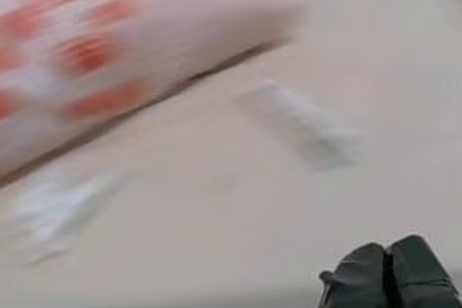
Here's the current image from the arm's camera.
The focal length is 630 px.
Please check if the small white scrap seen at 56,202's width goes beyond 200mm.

no

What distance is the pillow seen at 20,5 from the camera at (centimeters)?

48.5cm

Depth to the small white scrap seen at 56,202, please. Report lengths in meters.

0.503m

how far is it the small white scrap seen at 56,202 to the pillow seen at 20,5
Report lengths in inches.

6.1in

